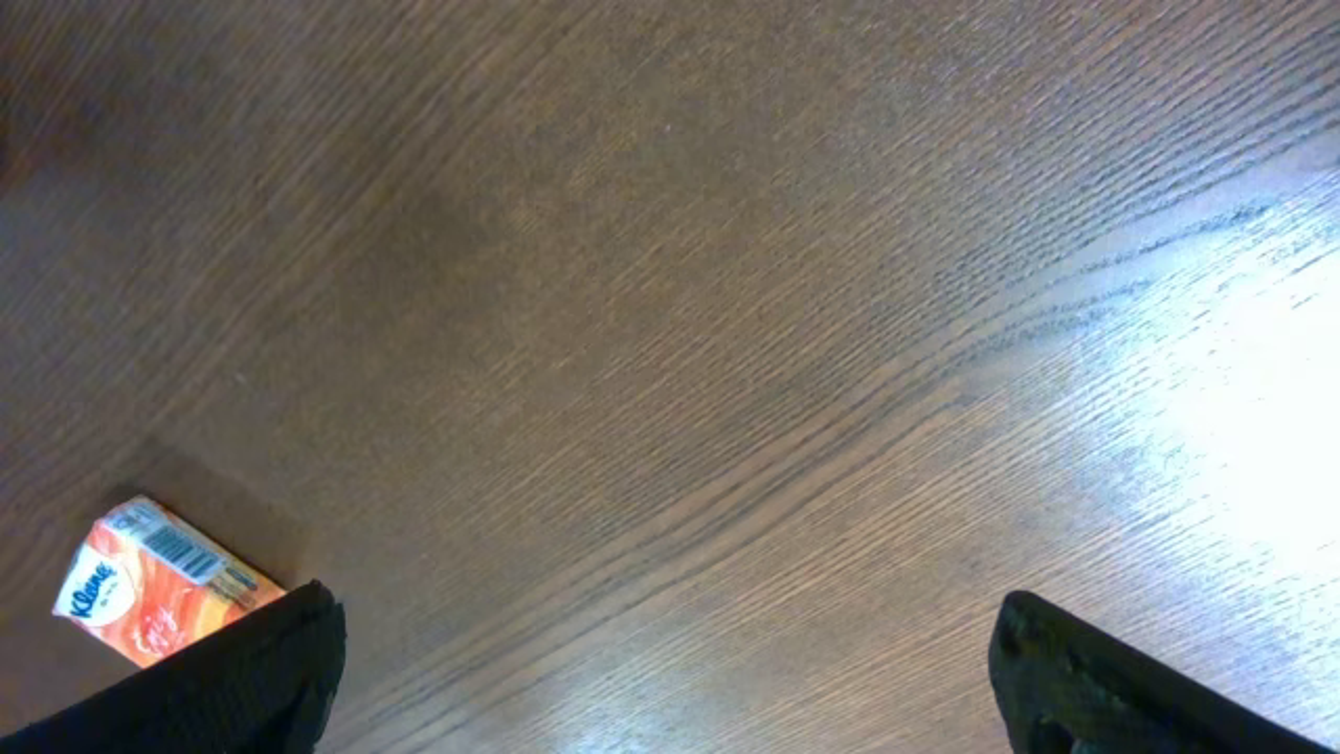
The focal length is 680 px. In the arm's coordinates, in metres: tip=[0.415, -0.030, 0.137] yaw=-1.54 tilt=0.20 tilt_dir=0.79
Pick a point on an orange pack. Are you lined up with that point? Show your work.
Orange pack: at (155, 589)
Where the gripper would land: (724, 360)
Gap right in the picture ~ -0.222 m
Gap up in the picture ~ -0.099 m
Picture right, in the arm's axes = (cos(yaw), sin(yaw)) = (cos(-1.54), sin(-1.54)) = (0.031, -1.000)
Picture up, in the arm's axes = (-sin(yaw), cos(yaw)) = (1.000, 0.031)
Move = gap right * picture right + gap up * picture up = -0.222 * (0.031, -1.000) + (-0.099) * (1.000, 0.031) = (-0.106, 0.219) m
Target = tip + move = (0.415, -0.030) + (-0.106, 0.219) = (0.309, 0.189) m
Distance to move = sqrt((-0.106)**2 + 0.219**2) = 0.243 m
Lined up (within 0.02 m)? 0.243 >= 0.02, so no
